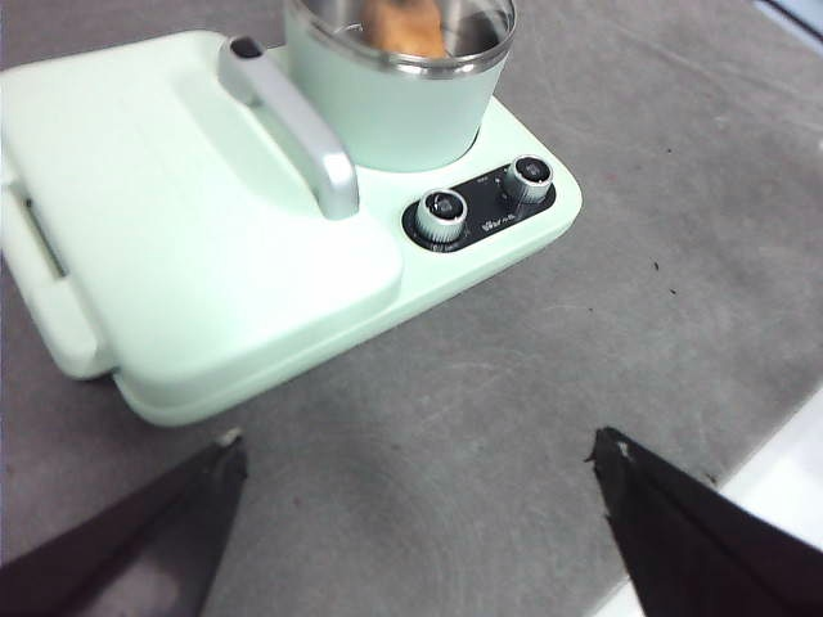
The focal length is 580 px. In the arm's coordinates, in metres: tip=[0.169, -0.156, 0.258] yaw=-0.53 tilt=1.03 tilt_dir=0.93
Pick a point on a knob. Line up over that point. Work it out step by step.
Knob: at (441, 212)
Spot straight below the gripper: below the image
Offset right in the image ≈ 0.039 m
Offset up in the image ≈ 0.238 m
Image right, in the arm's axes = (cos(yaw), sin(yaw)) = (cos(-0.53), sin(-0.53)) = (0.863, -0.506)
Image up, in the arm's axes = (-sin(yaw), cos(yaw)) = (0.506, 0.863)
Move = offset right * image right + offset up * image up = 0.039 * (0.863, -0.506) + 0.238 * (0.506, 0.863) = (0.154, 0.186) m
New position = tip + move = (0.169, -0.156) + (0.154, 0.186) = (0.323, 0.030) m
Distance to move = sqrt(0.154^2 + 0.186^2) = 0.241 m
Lined up before the move (within 0.02 m)? 0.241 >= 0.02, so no
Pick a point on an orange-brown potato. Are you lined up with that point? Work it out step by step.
Orange-brown potato: at (401, 26)
Spot straight below the gripper: below the image
Offset right in the image ≈ 0.001 m
Offset up in the image ≈ 0.331 m
Image right, in the arm's axes = (cos(yaw), sin(yaw)) = (cos(-0.53), sin(-0.53)) = (0.863, -0.506)
Image up, in the arm's axes = (-sin(yaw), cos(yaw)) = (0.506, 0.863)
Move = offset right * image right + offset up * image up = 0.001 * (0.863, -0.506) + 0.331 * (0.506, 0.863) = (0.168, 0.285) m
New position = tip + move = (0.169, -0.156) + (0.168, 0.285) = (0.337, 0.129) m
Distance to move = sqrt(0.168^2 + 0.285^2) = 0.331 m
Lined up (within 0.02 m)? 0.331 >= 0.02, so no
